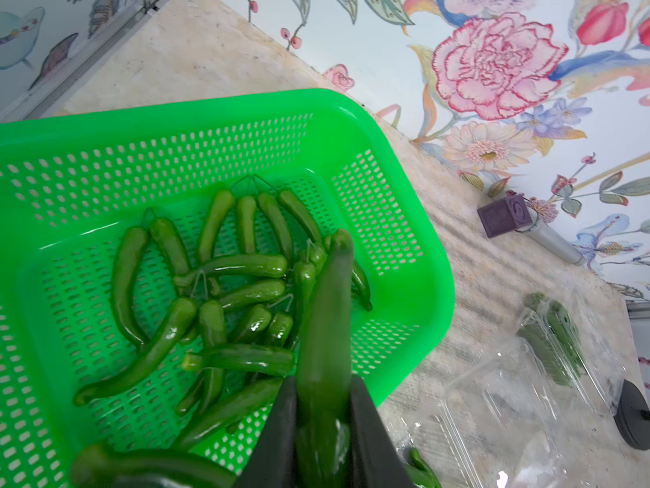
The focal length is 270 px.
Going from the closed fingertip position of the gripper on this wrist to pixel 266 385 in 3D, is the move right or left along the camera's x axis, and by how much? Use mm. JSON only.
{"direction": "left", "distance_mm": 49}

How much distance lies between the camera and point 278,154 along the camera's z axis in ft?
1.021

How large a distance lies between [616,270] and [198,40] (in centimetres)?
92.3

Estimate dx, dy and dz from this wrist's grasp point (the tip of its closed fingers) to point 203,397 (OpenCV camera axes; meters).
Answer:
(-0.097, 0.065, 0.123)

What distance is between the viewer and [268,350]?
0.760 feet

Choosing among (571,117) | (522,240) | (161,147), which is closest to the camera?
(161,147)

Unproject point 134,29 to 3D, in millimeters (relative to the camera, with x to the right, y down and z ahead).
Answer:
(-223, -235, 315)

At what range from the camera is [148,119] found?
0.199m

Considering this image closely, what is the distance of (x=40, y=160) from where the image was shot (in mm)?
177

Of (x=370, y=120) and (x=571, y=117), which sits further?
(x=571, y=117)

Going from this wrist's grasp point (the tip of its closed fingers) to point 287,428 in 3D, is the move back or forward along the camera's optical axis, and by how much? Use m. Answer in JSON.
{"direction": "back", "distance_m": 0.026}

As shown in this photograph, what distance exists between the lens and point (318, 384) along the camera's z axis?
0.263 feet

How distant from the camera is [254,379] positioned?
0.791ft

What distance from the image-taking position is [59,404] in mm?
200

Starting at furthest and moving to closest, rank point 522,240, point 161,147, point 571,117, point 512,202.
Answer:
point 522,240 → point 512,202 → point 571,117 → point 161,147

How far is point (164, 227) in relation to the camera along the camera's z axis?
24.0 centimetres

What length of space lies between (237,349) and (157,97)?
273 mm

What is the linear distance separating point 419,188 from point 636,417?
589 millimetres

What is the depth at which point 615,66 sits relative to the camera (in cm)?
31.7

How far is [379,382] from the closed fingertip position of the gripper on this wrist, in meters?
0.144

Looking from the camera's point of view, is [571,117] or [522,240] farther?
[522,240]

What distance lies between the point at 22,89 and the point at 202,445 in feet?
1.253

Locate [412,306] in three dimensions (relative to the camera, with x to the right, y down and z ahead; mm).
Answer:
(95, 62, 295)

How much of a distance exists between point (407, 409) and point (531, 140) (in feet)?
1.353

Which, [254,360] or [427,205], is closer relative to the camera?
[254,360]

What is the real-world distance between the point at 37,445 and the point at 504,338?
548 millimetres

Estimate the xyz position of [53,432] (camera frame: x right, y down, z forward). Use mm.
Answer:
(-187, 121, 190)
